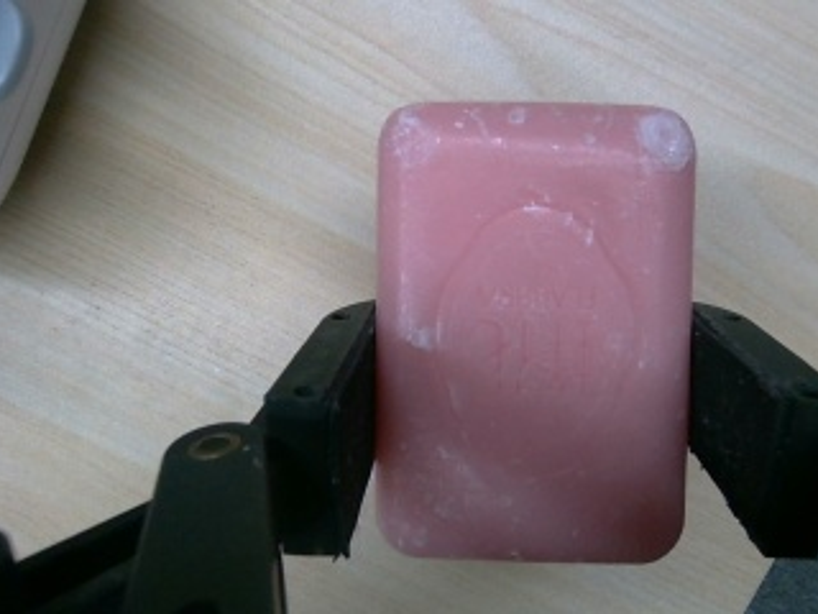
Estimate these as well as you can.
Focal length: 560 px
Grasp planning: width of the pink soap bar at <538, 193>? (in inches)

2.0 inches wide.

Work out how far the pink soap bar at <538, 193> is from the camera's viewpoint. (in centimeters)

Somewhere near 8.5 centimeters.

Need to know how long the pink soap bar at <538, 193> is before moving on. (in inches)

close to 2.8 inches

